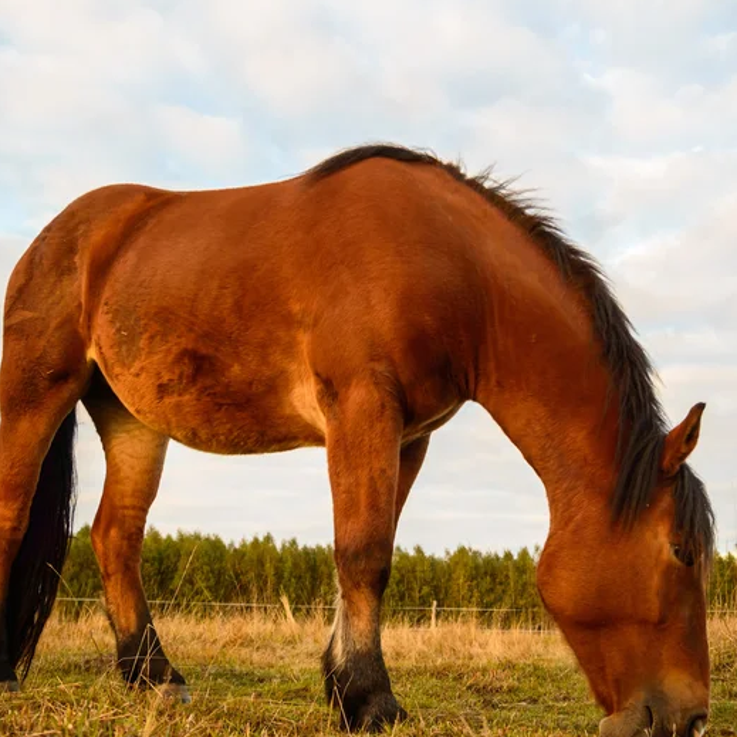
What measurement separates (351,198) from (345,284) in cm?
61

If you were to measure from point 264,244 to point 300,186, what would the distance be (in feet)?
1.48

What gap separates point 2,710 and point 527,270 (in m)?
3.10

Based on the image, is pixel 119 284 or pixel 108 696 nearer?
pixel 108 696

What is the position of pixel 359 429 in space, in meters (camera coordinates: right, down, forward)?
(-0.04, 0.28, 4.53)

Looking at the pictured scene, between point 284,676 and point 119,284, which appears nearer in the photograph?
point 119,284

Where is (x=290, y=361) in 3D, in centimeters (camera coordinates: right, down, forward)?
(-41, -4, 511)

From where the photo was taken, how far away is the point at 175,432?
586 cm

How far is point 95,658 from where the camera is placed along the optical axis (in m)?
8.56

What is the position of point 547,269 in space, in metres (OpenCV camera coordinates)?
(0.92, -0.51, 5.06)

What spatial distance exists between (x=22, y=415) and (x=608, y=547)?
3.89 m

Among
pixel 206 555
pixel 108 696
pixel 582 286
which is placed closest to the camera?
pixel 108 696

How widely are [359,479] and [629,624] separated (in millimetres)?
1348

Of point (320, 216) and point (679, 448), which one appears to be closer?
point (679, 448)

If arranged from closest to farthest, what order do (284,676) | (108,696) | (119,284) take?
(108,696)
(119,284)
(284,676)

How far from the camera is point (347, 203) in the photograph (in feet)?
17.1

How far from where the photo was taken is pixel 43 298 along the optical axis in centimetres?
653

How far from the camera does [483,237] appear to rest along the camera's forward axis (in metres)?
5.07

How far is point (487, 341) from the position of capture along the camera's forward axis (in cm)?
491

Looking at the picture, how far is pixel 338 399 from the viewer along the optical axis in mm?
4702

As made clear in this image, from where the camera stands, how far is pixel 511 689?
7.08 metres

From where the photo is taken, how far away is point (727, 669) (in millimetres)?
8105

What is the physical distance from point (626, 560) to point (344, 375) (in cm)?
153
